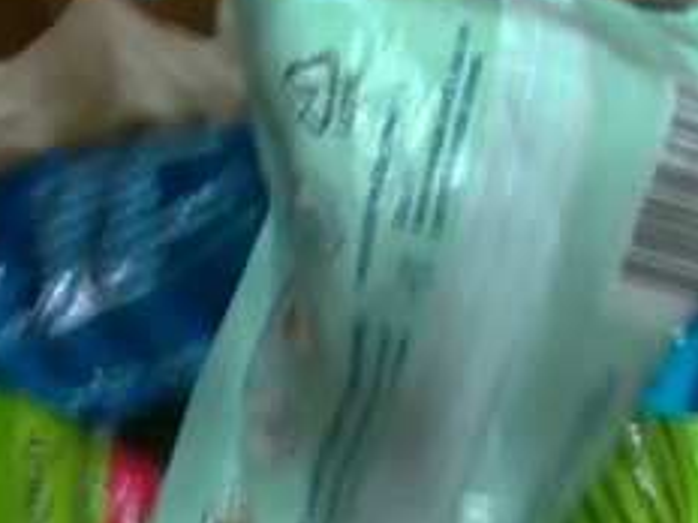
The scene depth at pixel (573, 259) is 122 mm.
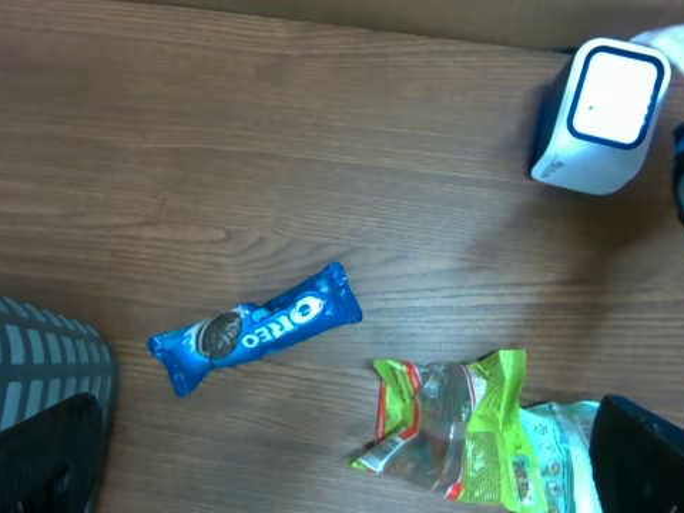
The scene depth at pixel (101, 268) is 466 mm.
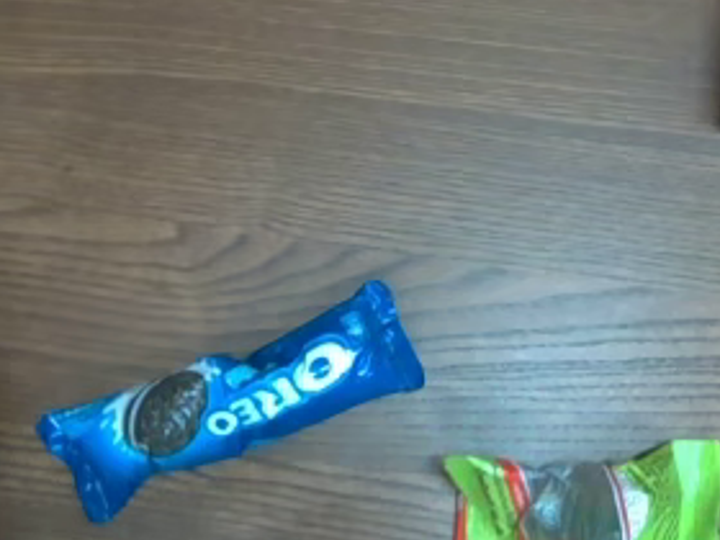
The scene depth at pixel (150, 412) is 423 mm.
